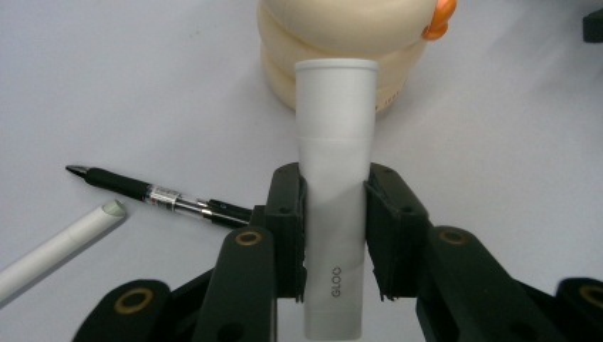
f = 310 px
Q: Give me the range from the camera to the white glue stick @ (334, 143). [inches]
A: 3.1 inches
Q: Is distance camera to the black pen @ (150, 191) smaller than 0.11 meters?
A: no
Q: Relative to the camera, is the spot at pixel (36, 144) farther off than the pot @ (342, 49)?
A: yes
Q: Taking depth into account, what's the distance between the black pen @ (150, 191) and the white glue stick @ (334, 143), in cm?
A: 14.4 centimeters
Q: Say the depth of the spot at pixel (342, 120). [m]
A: 0.080 meters
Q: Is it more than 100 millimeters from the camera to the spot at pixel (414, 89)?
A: yes
